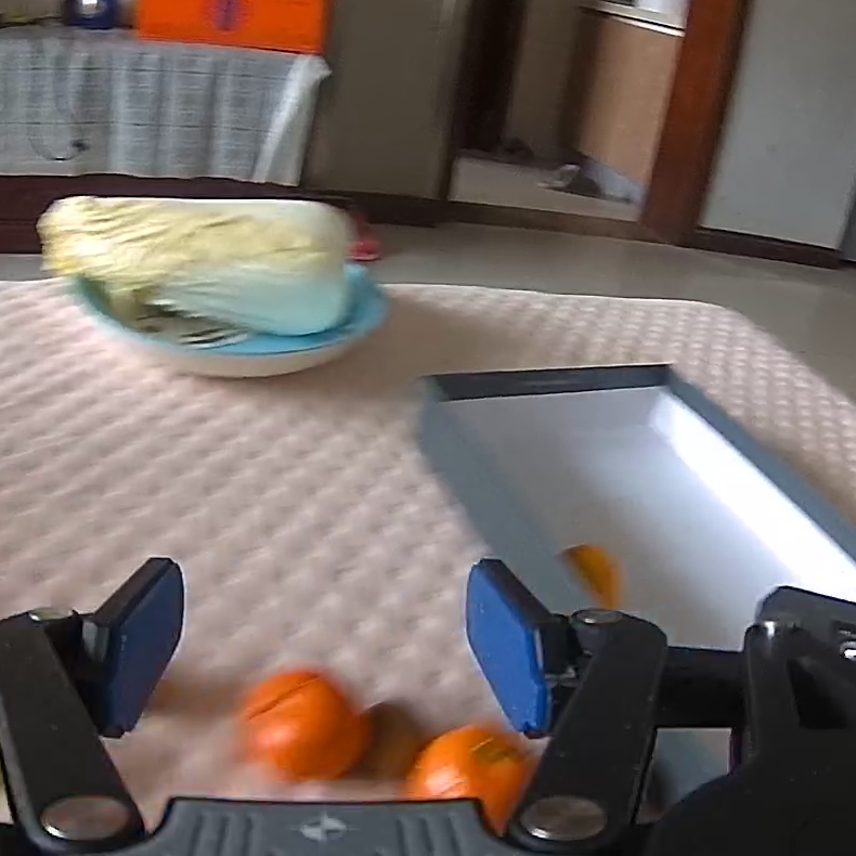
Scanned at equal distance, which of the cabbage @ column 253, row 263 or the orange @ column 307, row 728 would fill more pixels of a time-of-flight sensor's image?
the cabbage
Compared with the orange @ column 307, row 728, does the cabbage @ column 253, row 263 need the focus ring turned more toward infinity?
yes
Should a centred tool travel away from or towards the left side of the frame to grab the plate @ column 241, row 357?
towards
